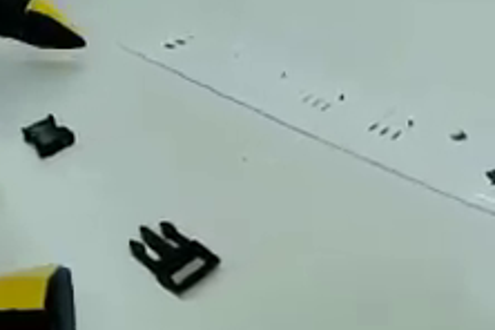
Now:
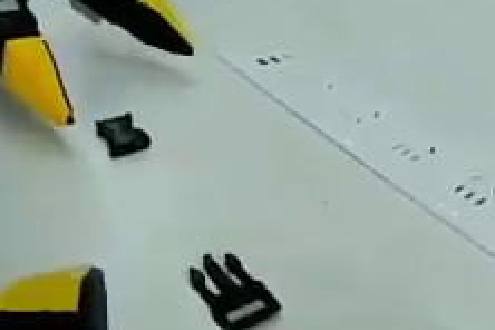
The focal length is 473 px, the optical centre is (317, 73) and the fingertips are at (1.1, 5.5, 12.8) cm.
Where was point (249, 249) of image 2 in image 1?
[179, 216]
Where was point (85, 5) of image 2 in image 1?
out of view
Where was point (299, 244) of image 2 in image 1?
[231, 204]
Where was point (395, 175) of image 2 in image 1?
[309, 125]
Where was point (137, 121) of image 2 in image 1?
[59, 121]
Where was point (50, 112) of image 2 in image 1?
out of view
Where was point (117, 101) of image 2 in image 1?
[37, 106]
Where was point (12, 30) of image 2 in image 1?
out of view
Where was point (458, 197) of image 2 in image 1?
[373, 135]
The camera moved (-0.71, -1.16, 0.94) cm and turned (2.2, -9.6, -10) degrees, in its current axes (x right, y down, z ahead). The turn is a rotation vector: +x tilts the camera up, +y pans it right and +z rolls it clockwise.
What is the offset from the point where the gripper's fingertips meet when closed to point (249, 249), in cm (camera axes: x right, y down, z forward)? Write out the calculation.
In image 1: (179, 216)
Lens distortion: too large to triangulate
Depth ≈ 16.6 cm
Right of the camera ≈ -2.5 cm
Down from the camera ≈ 6.6 cm
Offset = (right, down, depth) − fingertips = (-2.5, 6.6, 16.6) − (1.1, 5.5, 12.8) = (-3.6, 1.1, 3.8) cm
Between the fingers? no
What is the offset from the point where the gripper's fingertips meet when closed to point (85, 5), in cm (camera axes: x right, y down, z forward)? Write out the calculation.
In image 1: out of view, so can't triangulate
Depth ≈ 26.8 cm
Right of the camera ≈ -14.4 cm
Down from the camera ≈ -4.2 cm
Offset = (right, down, depth) − fingertips = (-14.4, -4.2, 26.8) − (1.1, 5.5, 12.8) = (-15.5, -9.7, 14.0) cm
Between the fingers? no
